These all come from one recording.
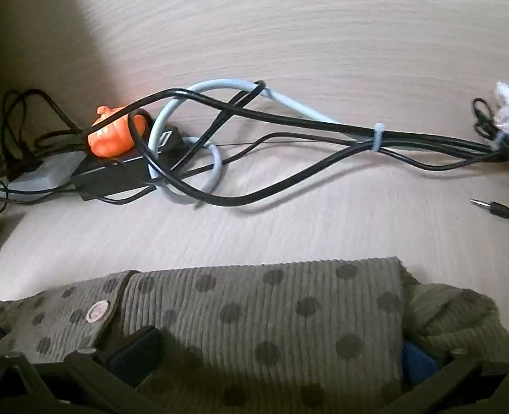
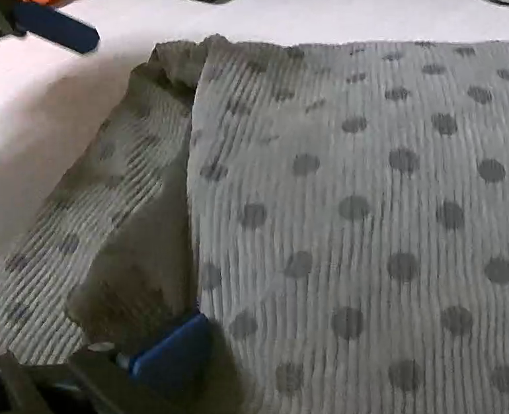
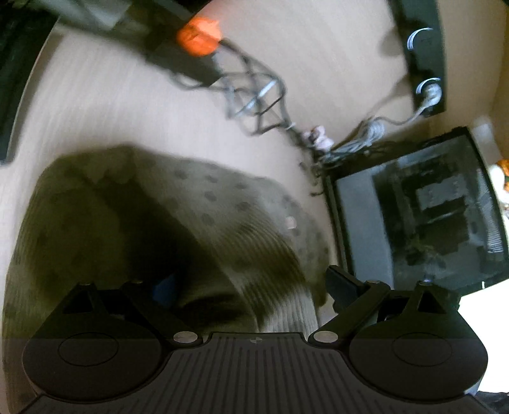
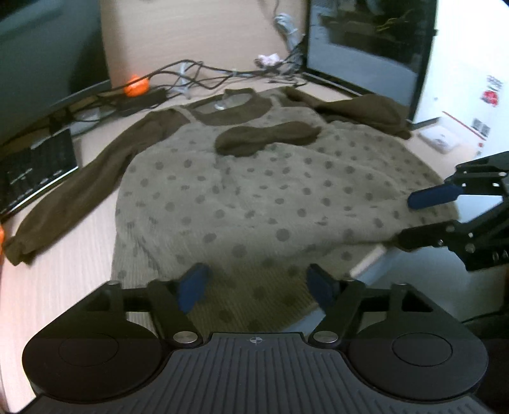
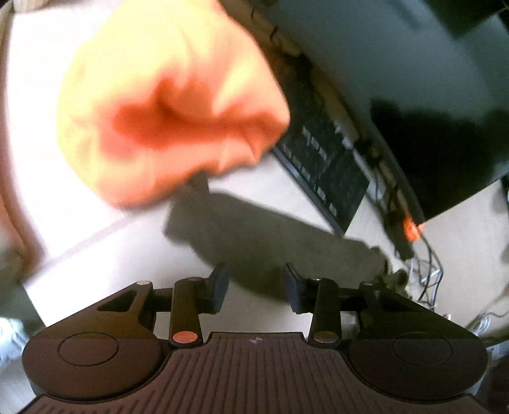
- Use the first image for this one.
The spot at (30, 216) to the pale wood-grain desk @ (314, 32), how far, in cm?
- roughly 33 cm
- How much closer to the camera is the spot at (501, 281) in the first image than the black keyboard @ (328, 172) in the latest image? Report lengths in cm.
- 16 cm
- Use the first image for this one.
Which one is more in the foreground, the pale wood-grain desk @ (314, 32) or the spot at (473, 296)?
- the spot at (473, 296)
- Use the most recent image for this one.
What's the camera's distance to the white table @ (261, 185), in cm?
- roughly 26 cm
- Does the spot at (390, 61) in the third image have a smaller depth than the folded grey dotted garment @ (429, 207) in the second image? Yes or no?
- no
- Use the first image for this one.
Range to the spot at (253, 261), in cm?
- roughly 20 cm
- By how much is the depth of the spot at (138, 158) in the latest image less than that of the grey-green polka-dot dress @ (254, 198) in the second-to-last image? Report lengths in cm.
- 10 cm
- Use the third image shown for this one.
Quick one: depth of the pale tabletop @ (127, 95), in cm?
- roughly 19 cm
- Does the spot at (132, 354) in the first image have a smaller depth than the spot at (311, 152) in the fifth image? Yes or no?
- yes
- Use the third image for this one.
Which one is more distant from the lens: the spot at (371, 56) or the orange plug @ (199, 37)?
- the spot at (371, 56)
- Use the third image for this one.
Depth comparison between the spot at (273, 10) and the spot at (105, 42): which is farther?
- the spot at (273, 10)
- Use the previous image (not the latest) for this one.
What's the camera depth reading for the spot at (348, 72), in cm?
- roughly 46 cm
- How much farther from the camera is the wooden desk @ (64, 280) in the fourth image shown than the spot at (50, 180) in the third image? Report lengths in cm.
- 4 cm
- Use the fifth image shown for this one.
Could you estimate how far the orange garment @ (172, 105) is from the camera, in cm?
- roughly 12 cm
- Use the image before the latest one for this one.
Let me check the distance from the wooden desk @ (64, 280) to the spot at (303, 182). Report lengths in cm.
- roughly 26 cm
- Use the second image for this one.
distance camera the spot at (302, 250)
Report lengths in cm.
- roughly 14 cm
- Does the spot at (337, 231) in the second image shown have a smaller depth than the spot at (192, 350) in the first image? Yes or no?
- no
